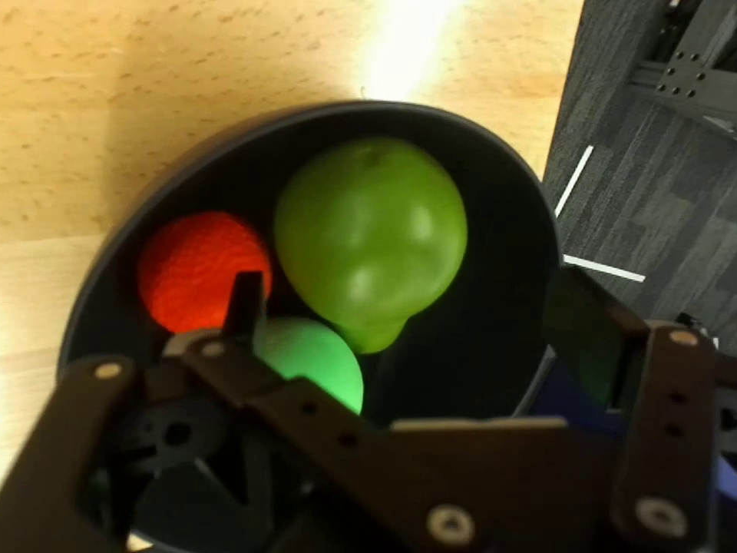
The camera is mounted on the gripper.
light green ball pixel:
(x=322, y=365)
the point at (x=26, y=183) camera depth (centimeters):
17.2
viewer distance to the point at (x=491, y=266) (centimeters):
22.7
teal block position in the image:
teal block not found
